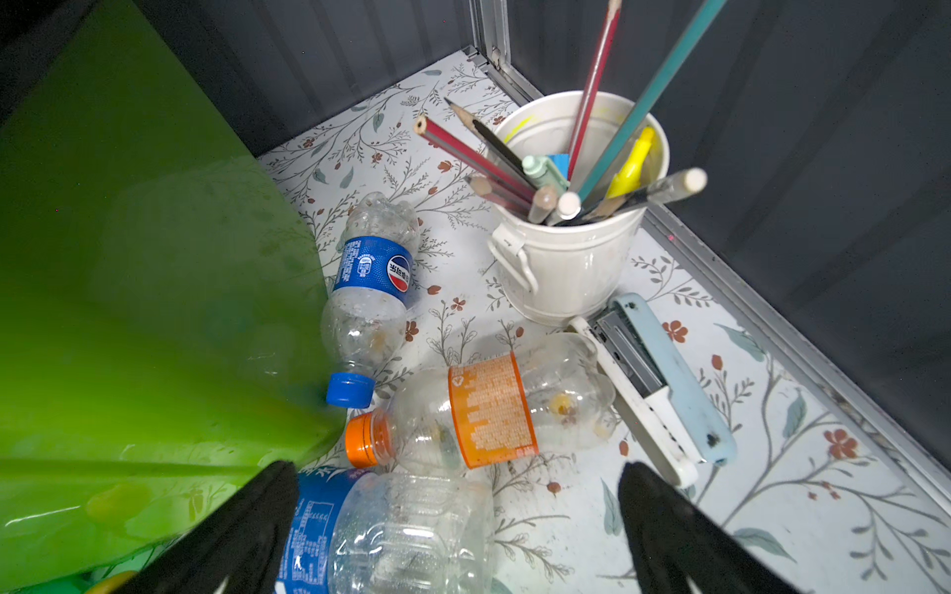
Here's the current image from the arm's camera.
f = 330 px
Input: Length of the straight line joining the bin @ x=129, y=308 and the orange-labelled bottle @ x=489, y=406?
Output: 15.8 centimeters.
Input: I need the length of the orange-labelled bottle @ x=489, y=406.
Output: 16.0 centimeters.
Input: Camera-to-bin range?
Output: 12.0 centimeters.
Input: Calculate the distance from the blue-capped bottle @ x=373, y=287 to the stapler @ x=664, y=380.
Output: 19.6 centimeters.
